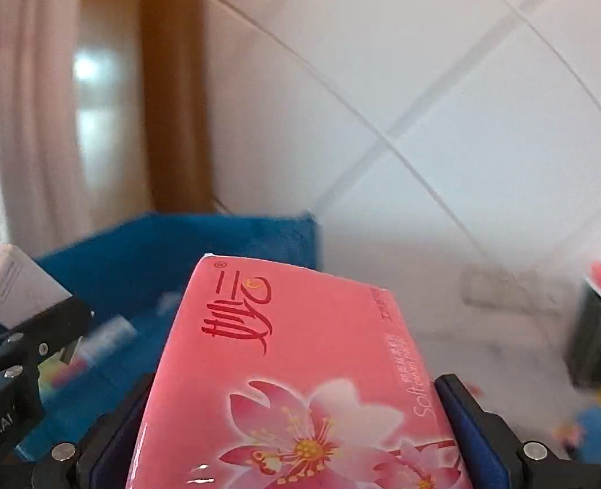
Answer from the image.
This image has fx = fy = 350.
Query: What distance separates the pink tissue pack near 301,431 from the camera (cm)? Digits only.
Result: 7.9
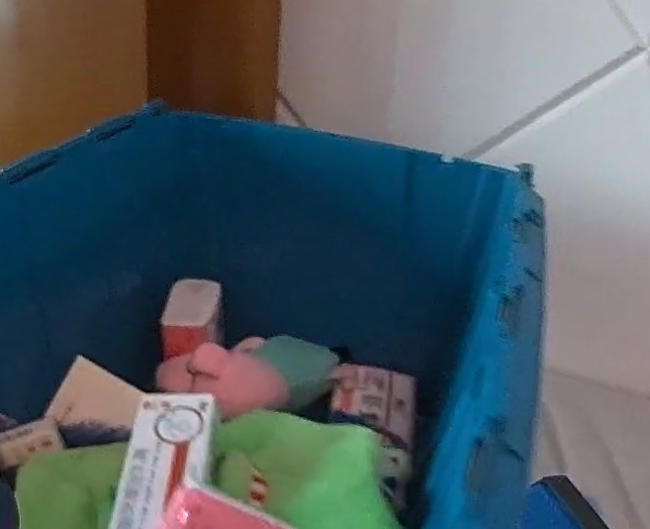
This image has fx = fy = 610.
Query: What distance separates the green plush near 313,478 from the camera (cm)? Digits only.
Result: 28.9
